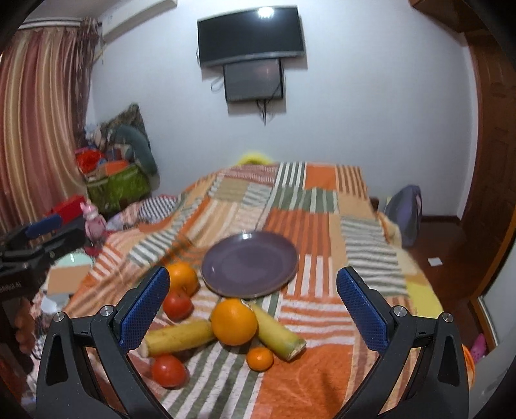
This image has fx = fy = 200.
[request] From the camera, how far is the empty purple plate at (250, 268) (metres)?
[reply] 0.382 metres
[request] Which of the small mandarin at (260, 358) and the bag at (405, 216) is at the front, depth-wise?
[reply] The small mandarin
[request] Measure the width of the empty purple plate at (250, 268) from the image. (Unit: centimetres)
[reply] 19.3 centimetres
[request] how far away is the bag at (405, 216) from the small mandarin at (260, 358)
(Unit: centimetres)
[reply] 141.9 centimetres
